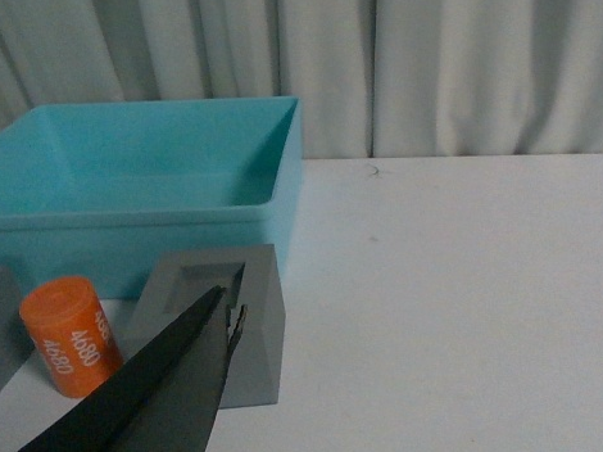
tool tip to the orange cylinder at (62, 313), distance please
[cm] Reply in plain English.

That's about 33.8 cm.

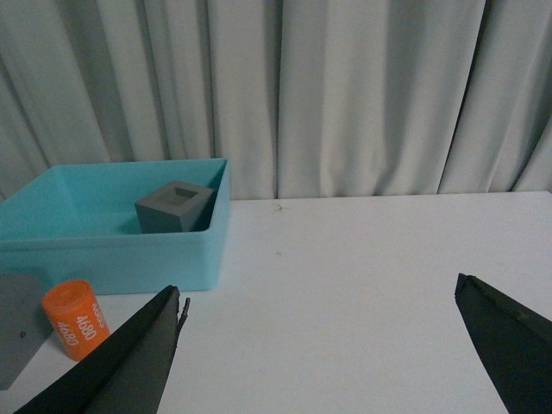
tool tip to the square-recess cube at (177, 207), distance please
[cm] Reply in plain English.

That's about 43.0 cm.

